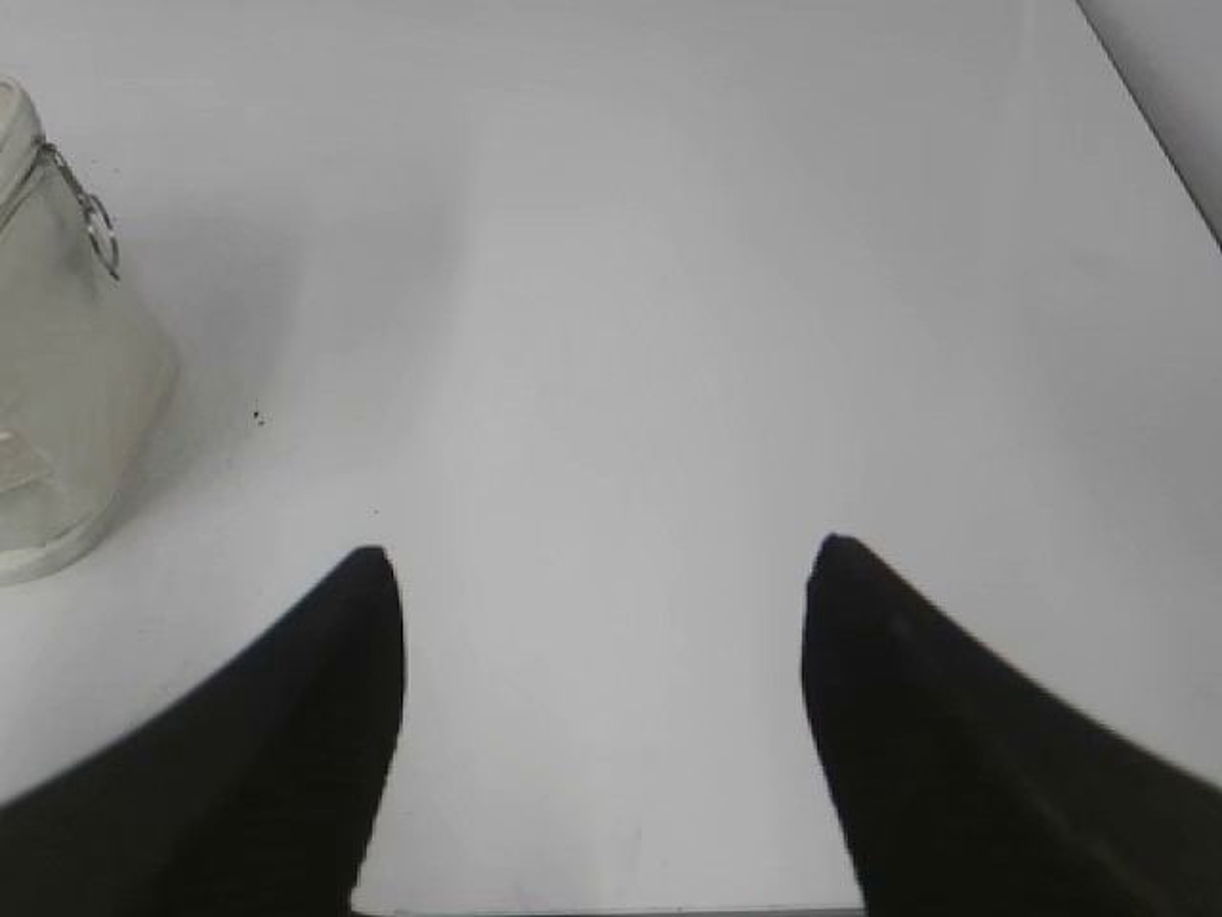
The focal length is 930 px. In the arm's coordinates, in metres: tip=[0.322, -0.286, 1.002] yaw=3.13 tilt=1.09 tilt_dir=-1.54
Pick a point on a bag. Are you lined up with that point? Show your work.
Bag: pixel (58, 383)
Where the gripper would land if lowered vertically: below the picture
Gap right in the picture ≈ -0.205 m
Gap up in the picture ≈ 0.172 m
Picture right, in the arm's axes = (cos(yaw), sin(yaw)) = (cos(3.13), sin(3.13)) = (-1.000, 0.012)
Picture up, in the arm's axes = (-sin(yaw), cos(yaw)) = (-0.012, -1.000)
Move = gap right × picture right + gap up × picture up = -0.205 × (-1.000, 0.012) + 0.172 × (-0.012, -1.000) = (0.203, -0.174) m
New position = tip + move = (0.322, -0.286) + (0.203, -0.174) = (0.525, -0.460) m
Distance to move = √(0.203² + (-0.174)²) = 0.267 m
Lined up (within 0.02 m)? 0.267 ≥ 0.02, so no
